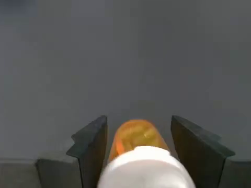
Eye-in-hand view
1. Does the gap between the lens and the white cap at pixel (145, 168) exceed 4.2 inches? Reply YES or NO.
NO.
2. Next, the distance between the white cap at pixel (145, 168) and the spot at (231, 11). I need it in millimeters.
227 millimeters.
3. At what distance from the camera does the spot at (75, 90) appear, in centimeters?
16.6 centimeters.
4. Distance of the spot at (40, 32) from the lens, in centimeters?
18.7 centimeters.
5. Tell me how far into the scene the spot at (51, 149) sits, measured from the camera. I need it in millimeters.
146 millimeters.
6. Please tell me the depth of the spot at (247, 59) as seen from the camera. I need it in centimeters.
18.4 centimeters.
